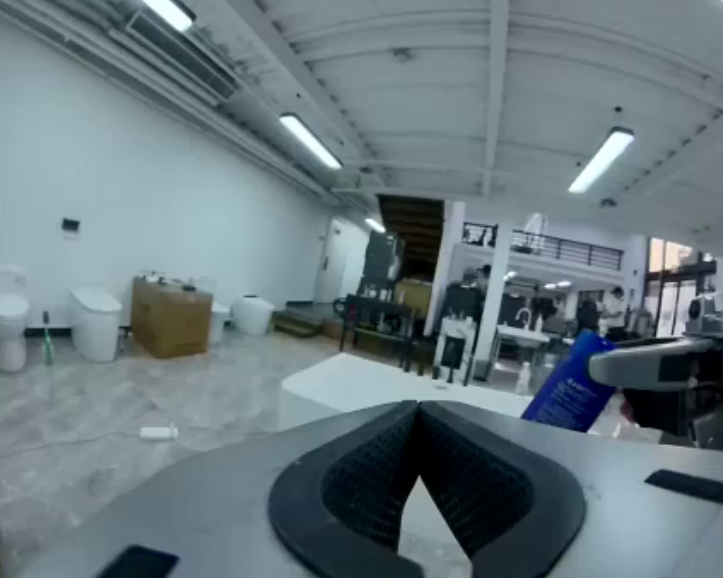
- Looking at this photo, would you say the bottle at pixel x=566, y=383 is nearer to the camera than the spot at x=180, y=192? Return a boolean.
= True
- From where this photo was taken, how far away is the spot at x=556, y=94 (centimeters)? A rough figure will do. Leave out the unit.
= 139
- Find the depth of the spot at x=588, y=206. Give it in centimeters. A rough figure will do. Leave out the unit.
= 290
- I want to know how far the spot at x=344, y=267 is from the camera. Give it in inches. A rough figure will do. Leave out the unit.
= 239
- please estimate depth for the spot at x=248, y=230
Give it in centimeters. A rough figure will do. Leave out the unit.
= 393
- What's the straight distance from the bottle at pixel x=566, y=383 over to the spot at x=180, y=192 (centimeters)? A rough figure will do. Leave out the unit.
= 378
